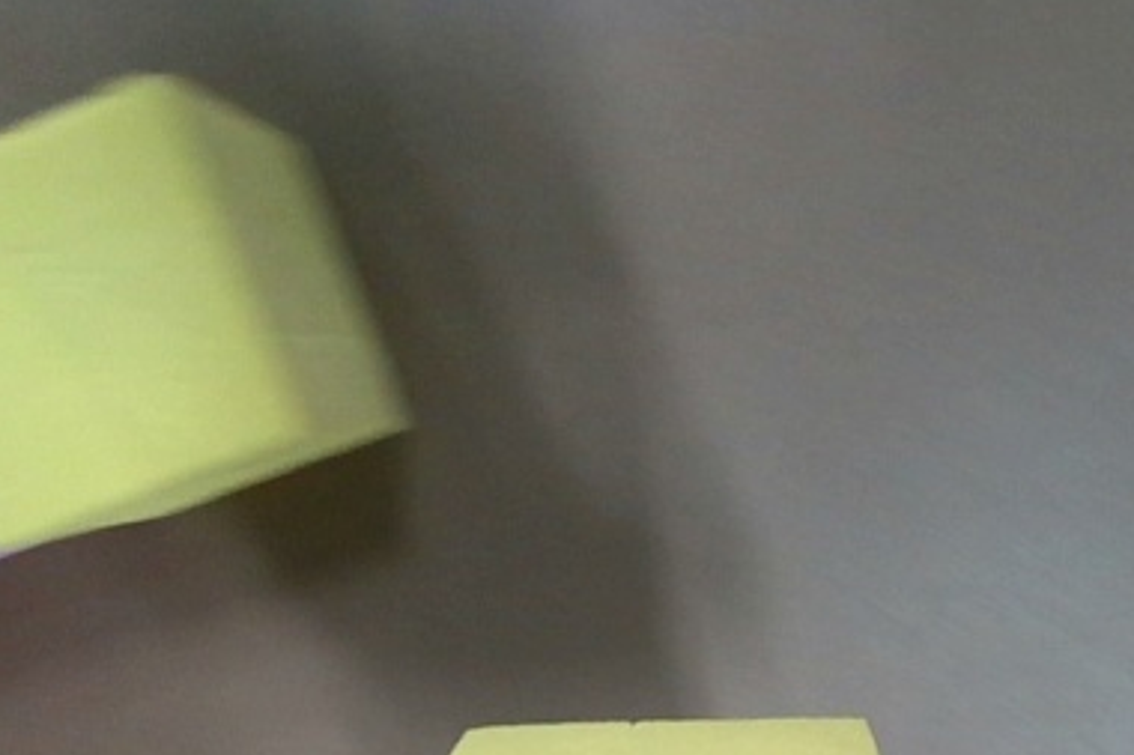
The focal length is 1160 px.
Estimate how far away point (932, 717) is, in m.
0.256
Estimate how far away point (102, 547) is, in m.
0.252
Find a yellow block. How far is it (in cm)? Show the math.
Location: (114, 299)
Opposite edges: (44, 113), (190, 501)
Span in the image = √((190 - 44)² + (501 - 113)²) = 415 px
True span ≈ 6.4 cm
Depth = focal length · true span / span in the image = 1160 · 6.4 / 415 = 17.9 cm
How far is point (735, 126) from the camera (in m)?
0.240
